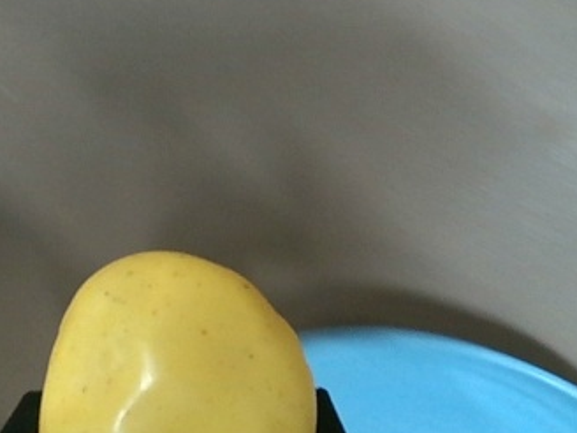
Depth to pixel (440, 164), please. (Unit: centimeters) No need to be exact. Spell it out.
twenty-one centimetres
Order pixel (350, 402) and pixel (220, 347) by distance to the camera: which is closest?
pixel (220, 347)
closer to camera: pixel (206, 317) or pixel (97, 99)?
pixel (206, 317)
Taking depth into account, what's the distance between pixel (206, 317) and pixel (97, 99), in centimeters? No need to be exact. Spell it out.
twelve centimetres
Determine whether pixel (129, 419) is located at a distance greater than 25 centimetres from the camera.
no
